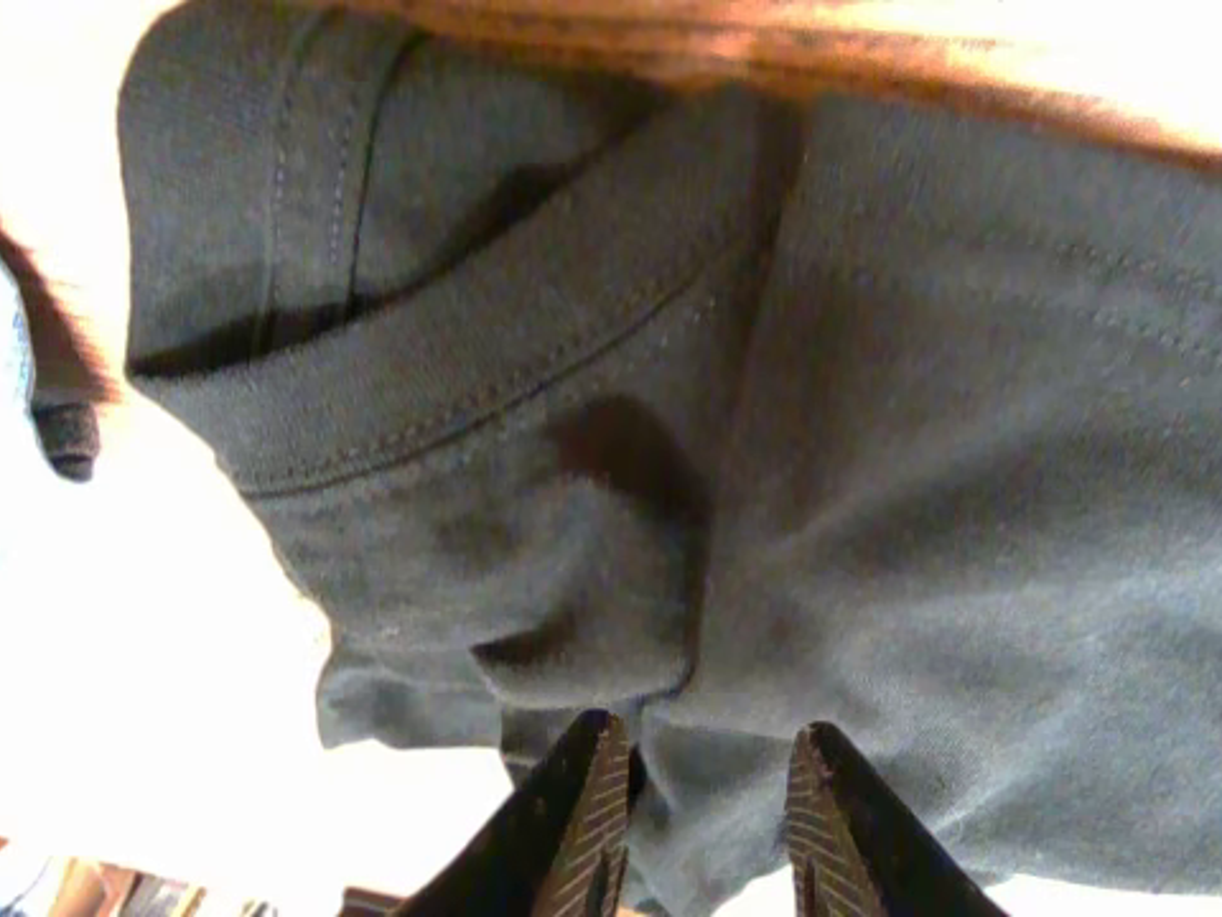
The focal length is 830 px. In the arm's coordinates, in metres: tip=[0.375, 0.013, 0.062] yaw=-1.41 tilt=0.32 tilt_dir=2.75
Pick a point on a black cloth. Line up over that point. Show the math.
Black cloth: pixel (752, 416)
Going straight down, the gripper lands at: (767, 447)
Error right in the picture ~ -0.003 m
Error up in the picture ~ 0.005 m
Picture right, in the arm's axes = (cos(yaw), sin(yaw)) = (cos(-1.41), sin(-1.41)) = (0.160, -0.987)
Picture up, in the arm's axes = (-sin(yaw), cos(yaw)) = (0.987, 0.160)
Move = error right * picture right + error up * picture up = -0.003 * (0.160, -0.987) + 0.005 * (0.987, 0.160) = (0.004, 0.004) m
Goal = tip + move = (0.375, 0.013) + (0.004, 0.004) = (0.379, 0.017) m
Length of the move = sqrt(0.004**2 + 0.004**2) = 0.006 m
Lined up before the move (within 0.02 m)? 0.006 < 0.02, so yes
